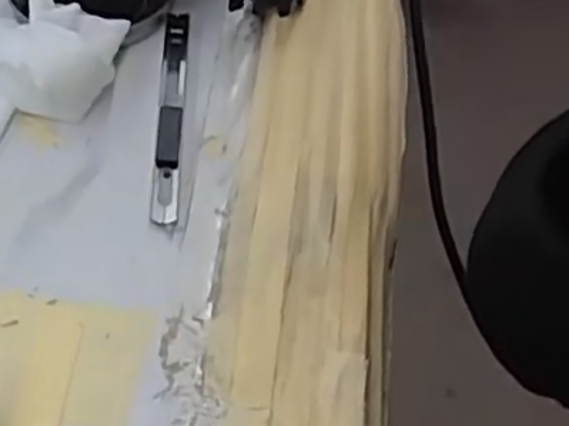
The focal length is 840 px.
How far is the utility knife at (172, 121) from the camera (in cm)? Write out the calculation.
Edge pixels: (176, 13), (163, 229)
Real size across the view ≈ 9.3 cm
Size in the image = sqrt((176 - 163)^2 + (229 - 13)^2) = 216 px
Distance = focal length * real size / size in the image = 840 * 9.3 / 216 = 36.2 cm
